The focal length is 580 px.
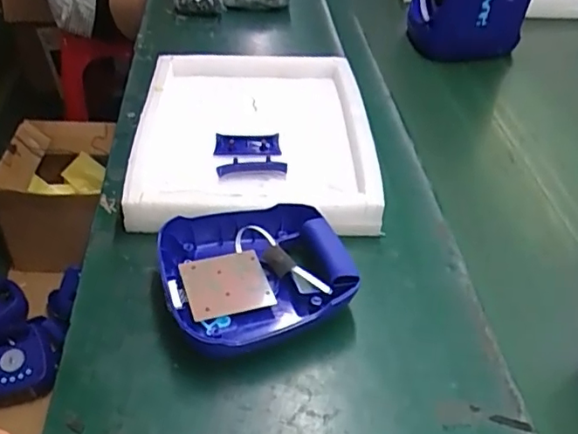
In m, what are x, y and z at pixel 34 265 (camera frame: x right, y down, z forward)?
(-0.663, 0.125, 1.489)

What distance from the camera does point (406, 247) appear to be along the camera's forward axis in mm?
650

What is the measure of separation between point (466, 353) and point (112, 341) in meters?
0.33

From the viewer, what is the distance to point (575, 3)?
46.97 inches

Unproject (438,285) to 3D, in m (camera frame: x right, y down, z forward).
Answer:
(0.152, 0.071, 0.605)

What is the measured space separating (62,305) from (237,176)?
0.97 meters

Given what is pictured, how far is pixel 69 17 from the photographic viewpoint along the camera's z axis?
1.53m

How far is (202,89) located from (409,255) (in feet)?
1.30

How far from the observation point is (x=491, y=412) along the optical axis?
0.50m

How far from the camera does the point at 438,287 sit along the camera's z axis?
0.60m

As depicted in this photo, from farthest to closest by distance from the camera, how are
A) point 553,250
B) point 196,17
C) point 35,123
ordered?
1. point 35,123
2. point 196,17
3. point 553,250

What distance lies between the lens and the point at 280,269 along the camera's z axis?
0.57m

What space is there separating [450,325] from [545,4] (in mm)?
907

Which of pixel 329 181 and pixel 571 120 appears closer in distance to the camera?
pixel 329 181

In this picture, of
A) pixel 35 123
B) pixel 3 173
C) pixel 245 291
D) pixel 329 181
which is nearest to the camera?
pixel 245 291

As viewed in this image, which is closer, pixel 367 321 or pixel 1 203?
pixel 367 321

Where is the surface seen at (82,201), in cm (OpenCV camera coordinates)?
(-51.1, -3.9, 142.3)

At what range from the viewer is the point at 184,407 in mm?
481

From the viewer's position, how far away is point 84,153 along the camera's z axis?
5.129ft

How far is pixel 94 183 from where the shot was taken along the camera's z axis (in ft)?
5.25

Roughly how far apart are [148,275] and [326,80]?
0.40m

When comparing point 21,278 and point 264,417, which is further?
point 21,278

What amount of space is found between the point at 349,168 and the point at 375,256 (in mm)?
119
